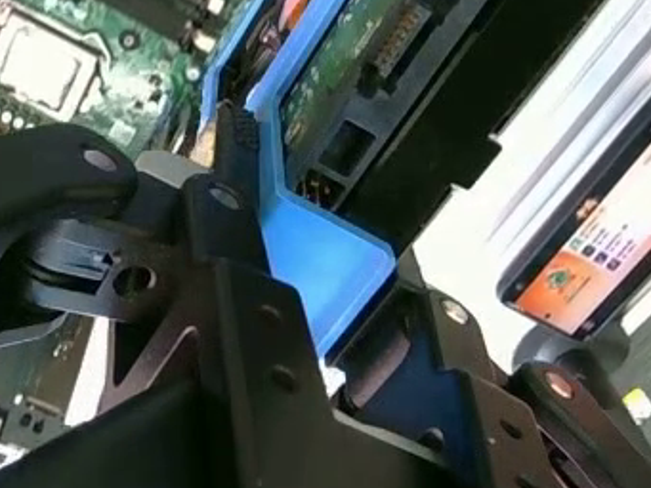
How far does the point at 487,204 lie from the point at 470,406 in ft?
1.329

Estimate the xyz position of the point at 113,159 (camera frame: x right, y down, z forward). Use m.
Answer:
(-0.031, -0.012, 0.108)

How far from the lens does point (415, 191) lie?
13.5 cm

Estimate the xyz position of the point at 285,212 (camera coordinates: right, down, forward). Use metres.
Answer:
(-0.007, -0.005, 0.126)

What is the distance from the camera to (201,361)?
8.5cm

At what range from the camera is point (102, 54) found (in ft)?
1.310

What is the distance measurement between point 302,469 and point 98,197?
0.049 meters

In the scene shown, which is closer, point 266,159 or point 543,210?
point 266,159

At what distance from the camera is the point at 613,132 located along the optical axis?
473 millimetres

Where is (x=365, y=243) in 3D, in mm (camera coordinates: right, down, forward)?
(6, 0, 128)

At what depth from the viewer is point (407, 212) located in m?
0.137

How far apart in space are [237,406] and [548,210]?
44.9 cm

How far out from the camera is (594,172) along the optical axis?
47.8 cm

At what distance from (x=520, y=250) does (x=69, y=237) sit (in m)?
0.441

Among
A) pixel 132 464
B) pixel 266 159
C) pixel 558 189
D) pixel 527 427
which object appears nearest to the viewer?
pixel 132 464

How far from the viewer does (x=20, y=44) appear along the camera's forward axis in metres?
0.390

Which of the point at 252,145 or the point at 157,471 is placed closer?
the point at 157,471

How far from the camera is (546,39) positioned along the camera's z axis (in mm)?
122

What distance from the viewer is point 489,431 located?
93 millimetres

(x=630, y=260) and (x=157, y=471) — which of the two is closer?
(x=157, y=471)

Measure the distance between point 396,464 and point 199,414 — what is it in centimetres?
2.4

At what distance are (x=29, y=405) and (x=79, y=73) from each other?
0.179m

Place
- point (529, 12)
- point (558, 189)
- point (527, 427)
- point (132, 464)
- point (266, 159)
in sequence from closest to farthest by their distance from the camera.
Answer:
point (132, 464), point (527, 427), point (529, 12), point (266, 159), point (558, 189)
